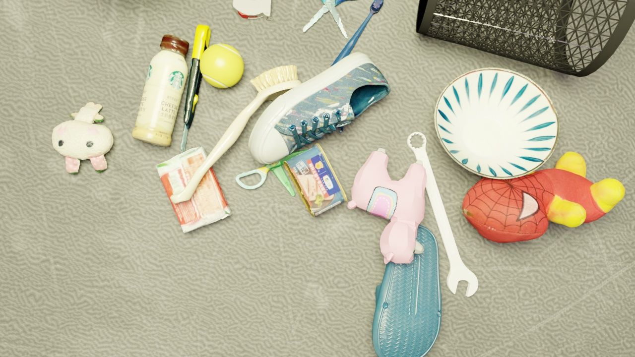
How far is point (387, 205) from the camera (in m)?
0.640
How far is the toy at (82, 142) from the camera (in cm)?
68.3
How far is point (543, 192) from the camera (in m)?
0.627
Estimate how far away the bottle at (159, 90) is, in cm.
68.4
